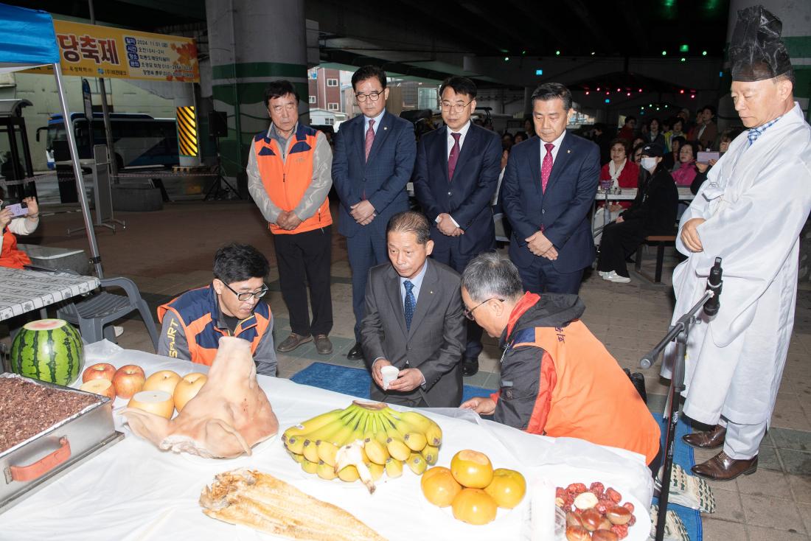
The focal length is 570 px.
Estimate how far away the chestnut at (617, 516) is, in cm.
140.3
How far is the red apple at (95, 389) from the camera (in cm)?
207.4
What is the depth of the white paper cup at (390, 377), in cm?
211.3
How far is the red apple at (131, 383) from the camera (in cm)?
211.9
